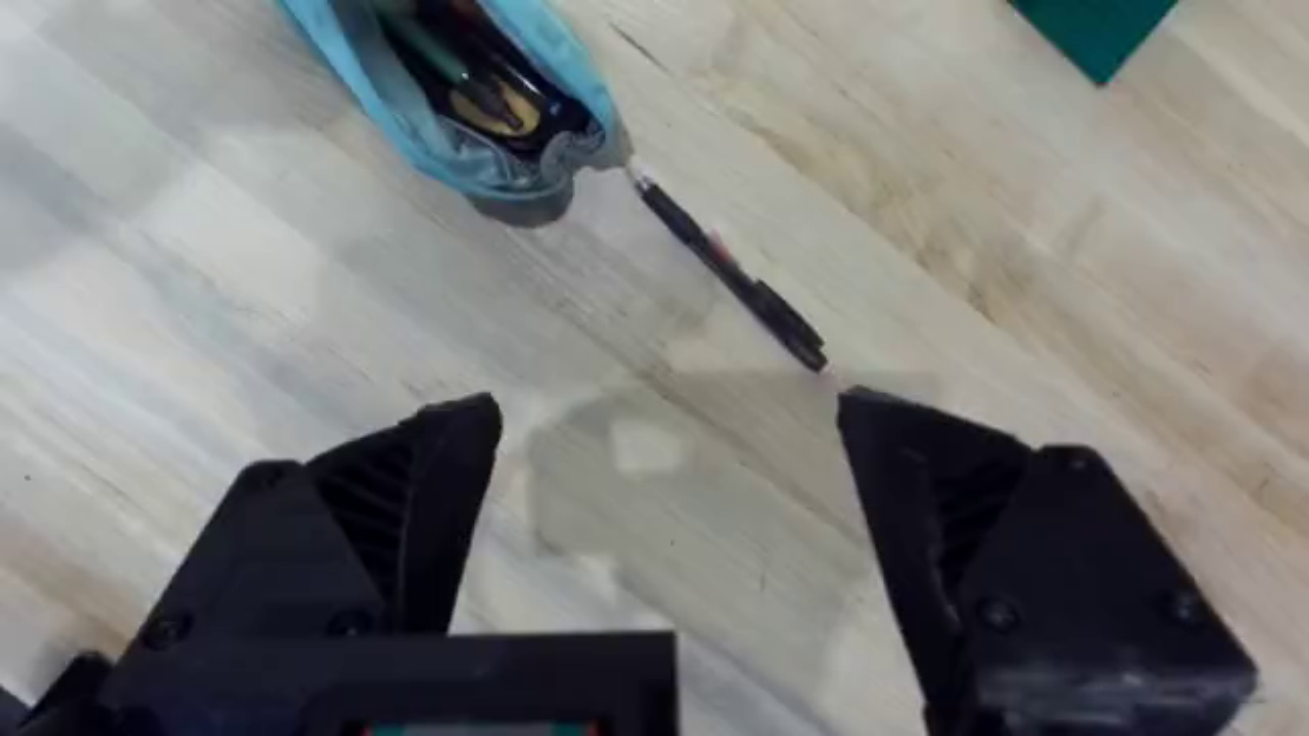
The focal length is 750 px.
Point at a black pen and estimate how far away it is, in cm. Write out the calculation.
Pixel: (727, 274)
Edge pixels: (630, 169), (825, 364)
Apparent span = √((825 - 630)² + (364 - 169)²) = 276 px
Physical span ≈ 14.1 cm
Distance = focal length · physical span / apparent span = 750 · 14.1 / 276 = 38.3 cm
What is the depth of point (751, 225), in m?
0.387
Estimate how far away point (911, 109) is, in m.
0.391
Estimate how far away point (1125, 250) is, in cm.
39.5
